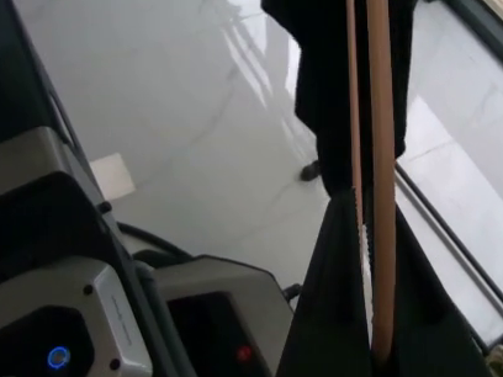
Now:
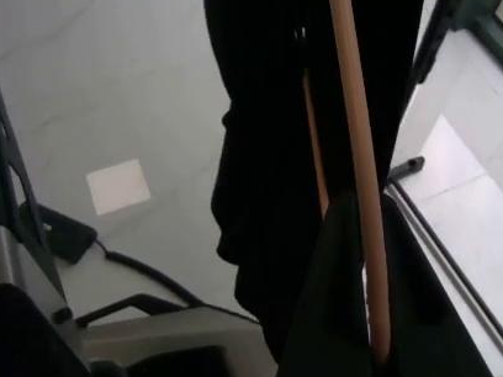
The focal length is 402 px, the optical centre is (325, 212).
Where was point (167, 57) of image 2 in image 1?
[152, 34]
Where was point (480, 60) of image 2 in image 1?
[455, 30]
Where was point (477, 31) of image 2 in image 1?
[451, 2]
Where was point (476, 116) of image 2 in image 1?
[454, 82]
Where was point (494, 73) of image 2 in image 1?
[470, 41]
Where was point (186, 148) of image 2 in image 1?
[178, 120]
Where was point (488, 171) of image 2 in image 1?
[468, 133]
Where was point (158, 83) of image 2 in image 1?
[145, 59]
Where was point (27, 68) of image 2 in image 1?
hidden
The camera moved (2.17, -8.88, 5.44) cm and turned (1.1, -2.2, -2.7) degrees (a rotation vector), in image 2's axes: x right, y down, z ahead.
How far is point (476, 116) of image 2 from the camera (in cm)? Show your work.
Same point in image 1: (454, 82)
Lens distortion: small
Without the rotation = (454, 82) rotated by (-1.1, 2.2, 2.7) degrees = (476, 95)
Shift in y = 95 - 116 = -21 px
Pixels from centre = 95 - 212 = -117 px
Depth = (focal length * move down - pixels from centre * move ahead) / shift = (402 * (-8.88) - (-117) * 5.44) / (-21) = (-3569.76 - (-636.48)) / (-21) = -2933.28 / (-21) = 139.7 cm
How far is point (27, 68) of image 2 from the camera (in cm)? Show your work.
Same point in image 1: hidden, so can't triangulate
Depth by eye: about 122.0 cm
